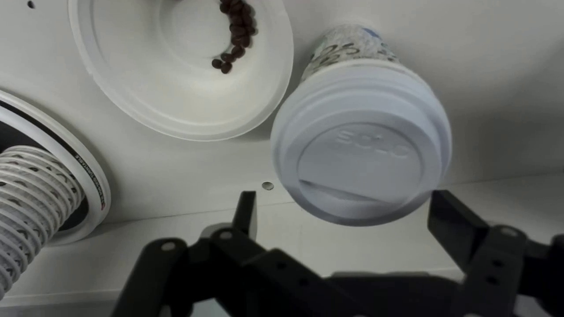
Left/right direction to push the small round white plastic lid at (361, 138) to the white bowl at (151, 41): left.
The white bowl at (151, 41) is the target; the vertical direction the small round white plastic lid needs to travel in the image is up.
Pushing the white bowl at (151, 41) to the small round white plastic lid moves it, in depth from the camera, closer
